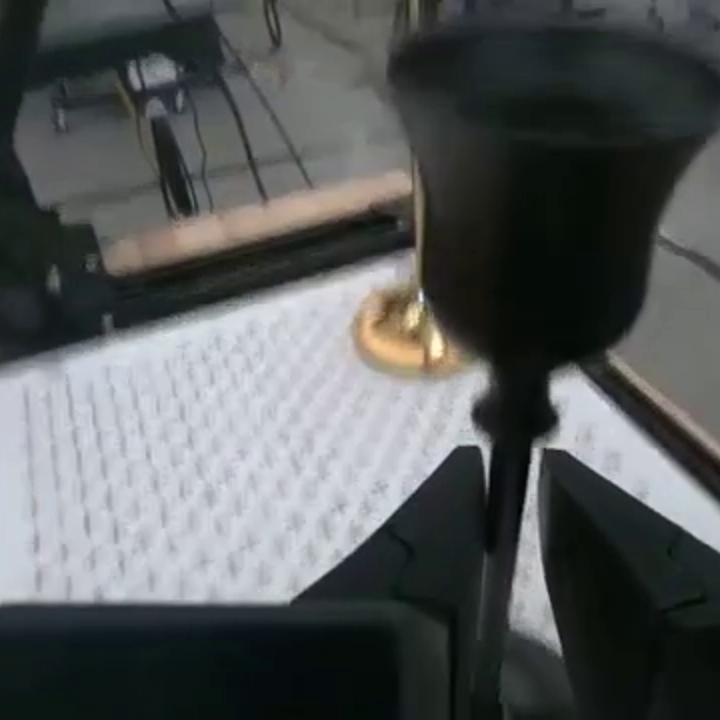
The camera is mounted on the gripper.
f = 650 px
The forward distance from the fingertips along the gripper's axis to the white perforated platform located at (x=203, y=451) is 12.5 centimeters.
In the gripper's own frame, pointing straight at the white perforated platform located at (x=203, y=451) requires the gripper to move down.
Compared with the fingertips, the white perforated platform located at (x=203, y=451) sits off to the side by 10.5 centimeters to the left.
